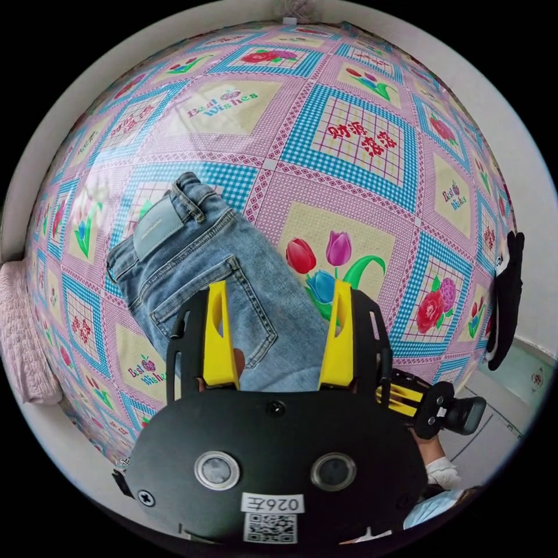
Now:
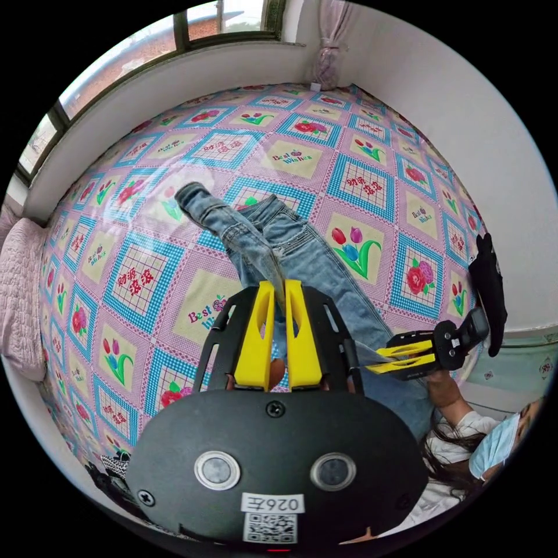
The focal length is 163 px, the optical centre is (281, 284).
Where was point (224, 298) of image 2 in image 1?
[149, 358]
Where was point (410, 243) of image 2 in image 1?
[434, 250]
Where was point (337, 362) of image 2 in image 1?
on the gripper
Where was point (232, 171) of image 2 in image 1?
[130, 160]
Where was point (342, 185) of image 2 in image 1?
[316, 139]
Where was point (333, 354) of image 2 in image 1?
on the gripper
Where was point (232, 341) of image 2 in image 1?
on the gripper
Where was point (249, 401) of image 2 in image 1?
on the gripper
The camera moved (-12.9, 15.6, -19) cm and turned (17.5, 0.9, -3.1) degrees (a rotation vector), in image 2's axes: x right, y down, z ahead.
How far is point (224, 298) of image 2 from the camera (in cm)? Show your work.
In image 1: (149, 358)
Lens distortion: too large to triangulate
Estimated depth ≈ 36.6 cm
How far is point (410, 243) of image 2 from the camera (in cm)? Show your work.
In image 1: (434, 250)
Lens distortion: too large to triangulate
Estimated depth ≈ 42.2 cm
